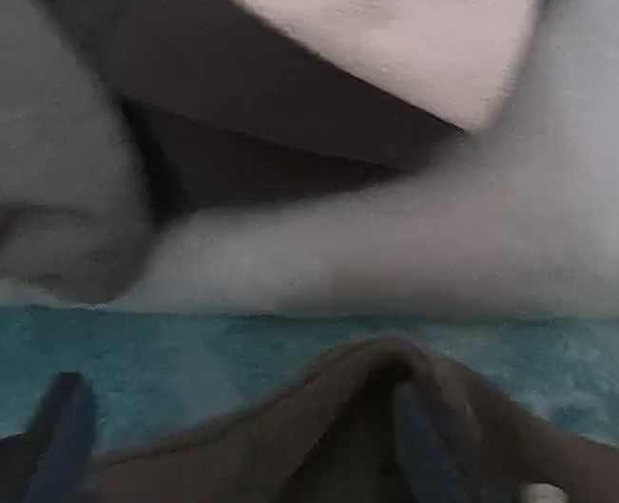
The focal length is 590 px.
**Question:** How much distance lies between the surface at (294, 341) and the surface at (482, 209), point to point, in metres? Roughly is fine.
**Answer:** 0.09 m

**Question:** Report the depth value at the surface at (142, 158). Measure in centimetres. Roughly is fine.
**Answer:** 17 cm

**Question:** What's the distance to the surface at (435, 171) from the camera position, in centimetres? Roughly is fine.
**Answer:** 17 cm

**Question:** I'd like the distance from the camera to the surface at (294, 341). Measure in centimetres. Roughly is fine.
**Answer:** 21 cm

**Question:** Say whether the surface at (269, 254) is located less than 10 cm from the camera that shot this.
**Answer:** Nope

